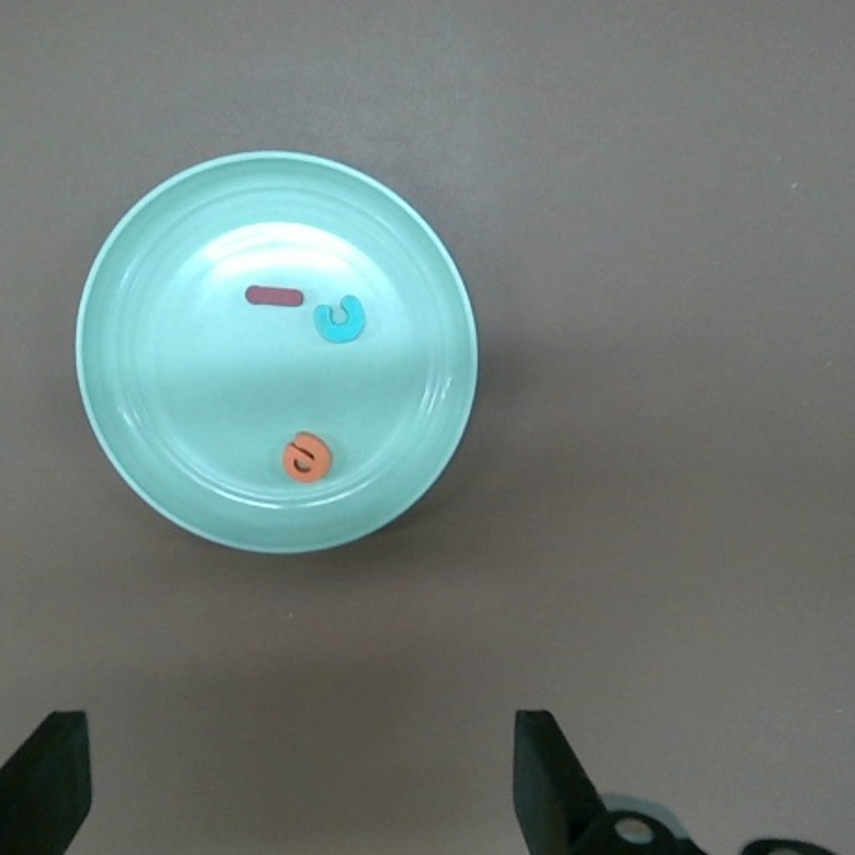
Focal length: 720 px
Question: What forward distance along the approach axis separates the fingertips from the green plate at (197, 391)? In centimeters, please.
Answer: 22.0 cm.

Question: How far above or below the gripper's pointing line is the green plate at (197, 391) in the wrist camera image? In centimeters, please.
Answer: 7.6 cm up.

Question: Where's the green plate at (197, 391) relative to the claw, left or right?
Answer: Left.

